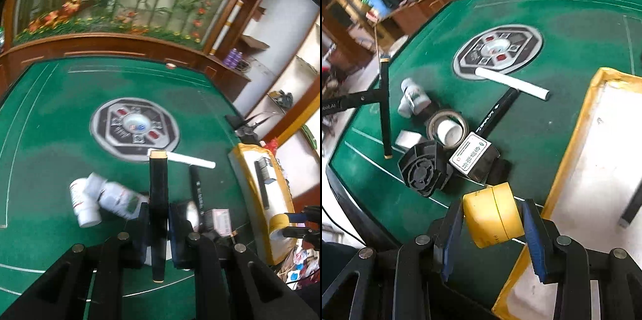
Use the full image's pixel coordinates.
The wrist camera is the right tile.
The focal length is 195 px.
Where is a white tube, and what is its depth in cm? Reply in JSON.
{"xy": [513, 83], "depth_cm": 28.0}
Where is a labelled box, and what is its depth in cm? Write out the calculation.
Position in the image: (474, 155)
Edge pixels: (464, 175), (484, 139)
Size in the image = sqrt((484 - 464)^2 + (175 - 139)^2) = 41 px
Physical size: about 4.6 cm
Distance from the camera = focal length * physical size / size in the image = 195 * 4.6 / 41 = 21.9 cm
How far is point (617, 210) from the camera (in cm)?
16.7
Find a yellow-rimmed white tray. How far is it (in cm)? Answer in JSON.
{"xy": [585, 103], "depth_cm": 18.1}
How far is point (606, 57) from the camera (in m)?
0.253
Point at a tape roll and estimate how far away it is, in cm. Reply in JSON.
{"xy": [447, 125], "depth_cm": 25.5}
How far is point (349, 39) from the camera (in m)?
2.329
